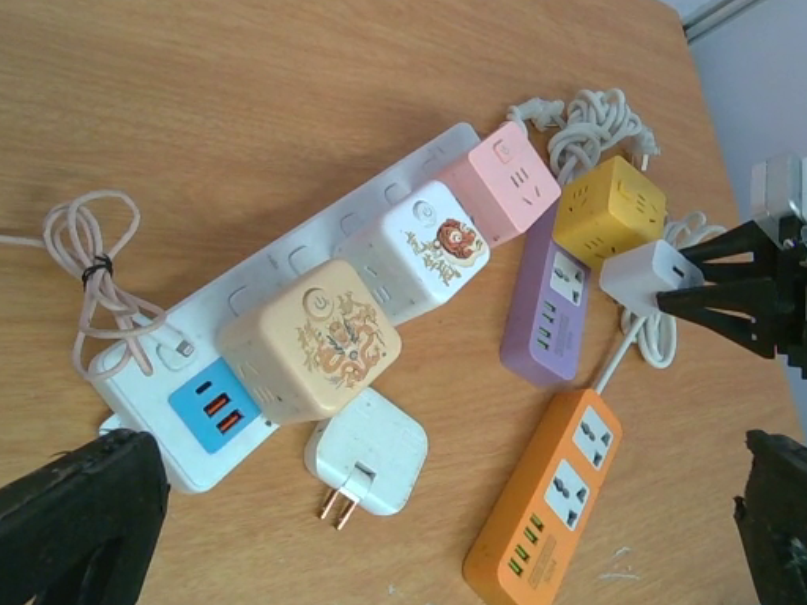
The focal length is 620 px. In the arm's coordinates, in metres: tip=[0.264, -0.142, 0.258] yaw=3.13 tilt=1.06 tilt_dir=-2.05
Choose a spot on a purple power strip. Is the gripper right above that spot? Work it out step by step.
Purple power strip: pixel (541, 344)
Spot straight below the gripper: (100, 509)
Gap right in the image ~ 0.252 m
Gap up in the image ~ 0.117 m
Image right, in the arm's axes = (cos(yaw), sin(yaw)) = (cos(3.13), sin(3.13)) = (-1.000, 0.012)
Image up, in the arm's axes = (-sin(yaw), cos(yaw)) = (-0.012, -1.000)
Move = gap right * image right + gap up * image up = 0.252 * (-1.000, 0.012) + 0.117 * (-0.012, -1.000) = (-0.253, -0.114) m
Goal = tip + move = (0.264, -0.142) + (-0.253, -0.114) = (0.011, -0.256) m
Distance to move = sqrt((-0.253)**2 + (-0.114)**2) = 0.277 m
Lined up (within 0.02 m)? 0.277 >= 0.02, so no
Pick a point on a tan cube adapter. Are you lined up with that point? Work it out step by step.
Tan cube adapter: pixel (314, 347)
Spot straight below the gripper: (100, 509)
Gap right in the image ~ 0.052 m
Gap up in the image ~ 0.065 m
Image right, in the arm's axes = (cos(yaw), sin(yaw)) = (cos(3.13), sin(3.13)) = (-1.000, 0.012)
Image up, in the arm's axes = (-sin(yaw), cos(yaw)) = (-0.012, -1.000)
Move = gap right * image right + gap up * image up = 0.052 * (-1.000, 0.012) + 0.065 * (-0.012, -1.000) = (-0.053, -0.064) m
Goal = tip + move = (0.264, -0.142) + (-0.053, -0.064) = (0.211, -0.206) m
Distance to move = sqrt((-0.053)**2 + (-0.064)**2) = 0.083 m
Lined up (within 0.02 m)? 0.083 >= 0.02, so no
